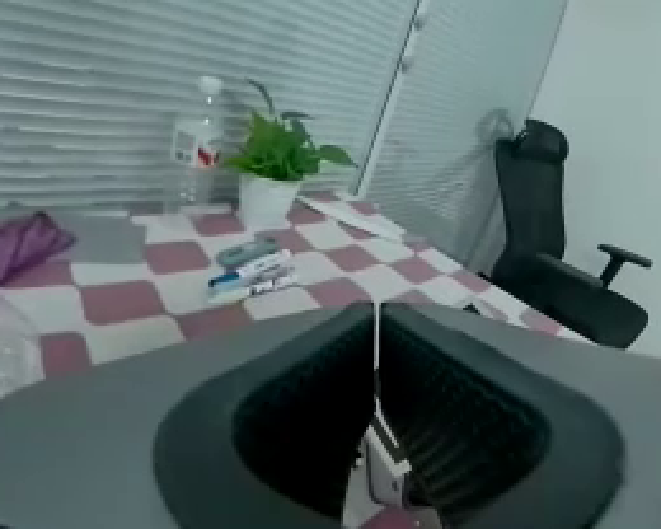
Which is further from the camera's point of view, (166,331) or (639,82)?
(639,82)

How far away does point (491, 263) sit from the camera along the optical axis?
6.900ft

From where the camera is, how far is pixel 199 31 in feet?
1.615

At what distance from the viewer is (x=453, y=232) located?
65.27 inches

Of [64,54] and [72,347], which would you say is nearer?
[72,347]

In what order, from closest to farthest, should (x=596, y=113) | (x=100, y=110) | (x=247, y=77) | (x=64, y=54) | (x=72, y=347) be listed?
1. (x=72, y=347)
2. (x=64, y=54)
3. (x=100, y=110)
4. (x=247, y=77)
5. (x=596, y=113)

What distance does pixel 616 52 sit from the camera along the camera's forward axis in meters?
1.300

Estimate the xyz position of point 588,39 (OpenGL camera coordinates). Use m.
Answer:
(1.239, 0.979, -1.347)

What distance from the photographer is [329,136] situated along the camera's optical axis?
2.633ft

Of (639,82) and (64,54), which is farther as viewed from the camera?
(639,82)

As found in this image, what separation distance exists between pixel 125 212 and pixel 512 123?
1562mm

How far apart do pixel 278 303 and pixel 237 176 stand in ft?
0.947

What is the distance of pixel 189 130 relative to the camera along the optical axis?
1.632 ft

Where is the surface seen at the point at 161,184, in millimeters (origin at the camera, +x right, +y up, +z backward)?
(-283, 119, -616)

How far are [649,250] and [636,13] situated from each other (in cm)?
114.8

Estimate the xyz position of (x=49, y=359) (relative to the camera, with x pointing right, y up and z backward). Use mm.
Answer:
(-256, -105, -341)

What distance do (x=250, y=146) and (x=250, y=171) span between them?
0.061m

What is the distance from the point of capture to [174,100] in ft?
1.772

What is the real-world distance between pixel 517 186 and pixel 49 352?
5.222 feet

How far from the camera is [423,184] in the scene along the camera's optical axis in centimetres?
122.4

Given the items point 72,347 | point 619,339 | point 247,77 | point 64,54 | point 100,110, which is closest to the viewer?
point 72,347

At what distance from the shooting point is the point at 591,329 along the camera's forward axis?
131.2cm

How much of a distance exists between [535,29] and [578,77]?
41.7 cm
